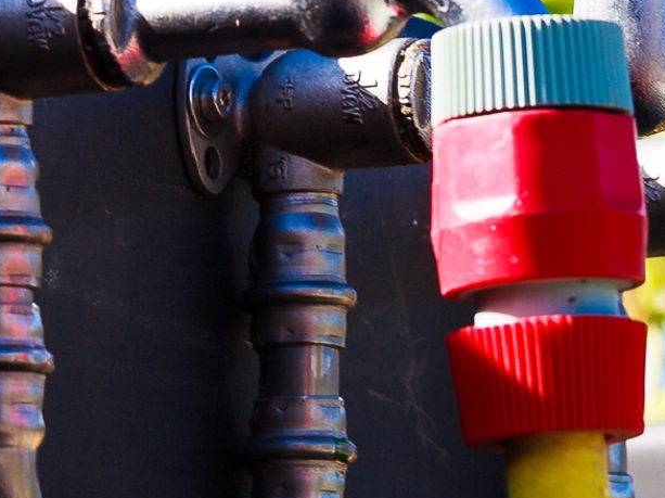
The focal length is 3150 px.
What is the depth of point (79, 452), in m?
0.661
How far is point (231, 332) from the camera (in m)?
0.716
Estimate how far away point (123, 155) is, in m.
0.691
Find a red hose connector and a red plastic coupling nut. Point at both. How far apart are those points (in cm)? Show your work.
Red hose connector: at (538, 225), depth ≈ 55.1 cm
Red plastic coupling nut: at (536, 200), depth ≈ 55.1 cm
Difference in the image plane ≈ 0.4 cm
Depth difference = 55.1 - 55.1 = 0.0 cm
Straight-line distance = √(difference in the image plane² + depth difference²) = √(0.4² + 0.0²) = 0.4 cm
